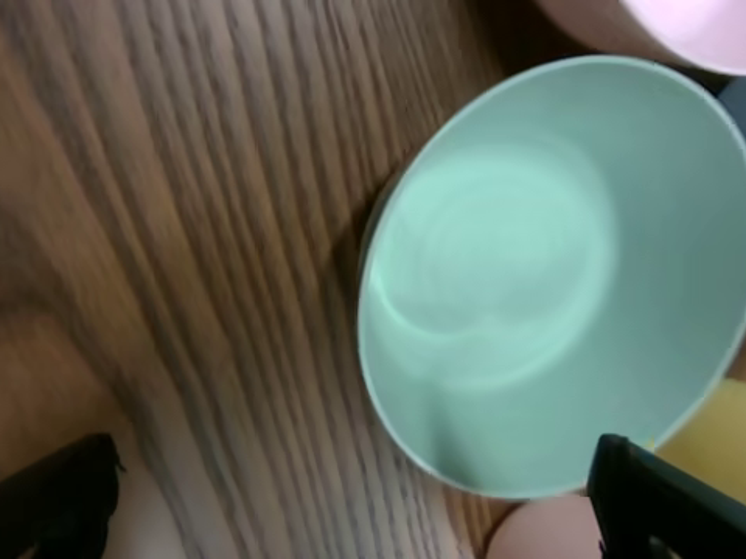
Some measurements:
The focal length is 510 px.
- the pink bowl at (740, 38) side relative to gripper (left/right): right
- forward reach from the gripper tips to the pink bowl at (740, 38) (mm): 90
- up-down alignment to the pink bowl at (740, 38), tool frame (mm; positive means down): -72
